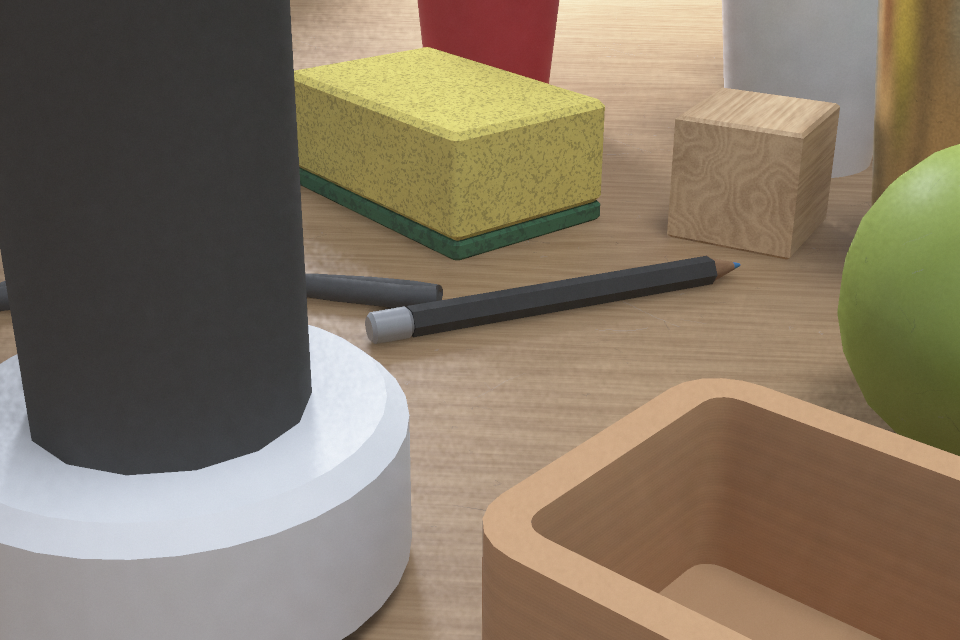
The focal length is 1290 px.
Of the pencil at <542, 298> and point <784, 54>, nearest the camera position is the pencil at <542, 298>.
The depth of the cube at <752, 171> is 38.3 cm.
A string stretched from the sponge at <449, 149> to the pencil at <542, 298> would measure 5.6 cm.
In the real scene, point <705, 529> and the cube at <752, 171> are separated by 16.9 cm, point to point.
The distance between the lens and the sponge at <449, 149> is 37.2 cm.
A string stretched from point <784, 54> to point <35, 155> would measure 30.6 cm.
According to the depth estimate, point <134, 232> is 19.4 cm from the camera.
